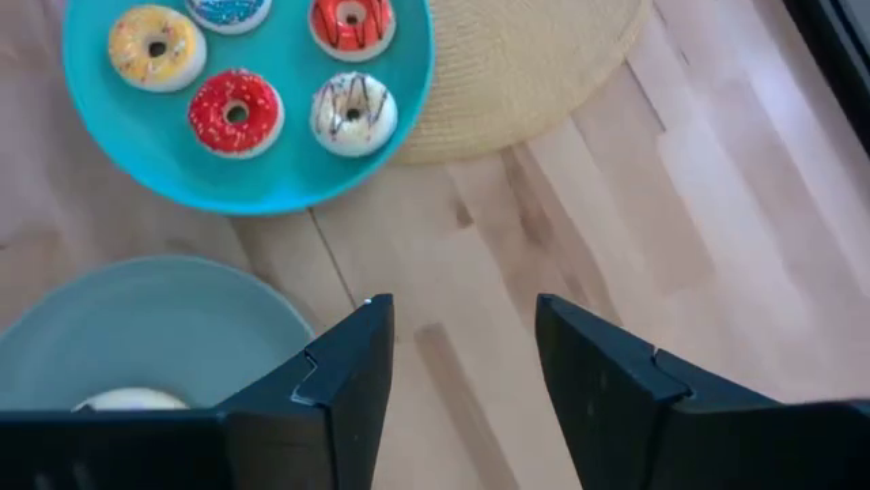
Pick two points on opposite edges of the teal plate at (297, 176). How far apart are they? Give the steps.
Physical size ~ 18.6 cm
Edge pixels: (76, 107), (422, 107)
Apparent size = 422 - 76 = 346 px
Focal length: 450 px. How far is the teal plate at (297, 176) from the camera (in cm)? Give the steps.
Distance from the camera = focal length * physical size / apparent size = 450 * 18.6 / 346 = 24.2 cm
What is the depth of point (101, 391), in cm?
24.1
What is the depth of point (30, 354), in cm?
23.4
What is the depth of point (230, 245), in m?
0.260
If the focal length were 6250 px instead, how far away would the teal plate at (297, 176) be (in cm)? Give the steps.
Distance from the camera = focal length * physical size / apparent size = 6250 * 18.6 / 346 = 336.0 cm
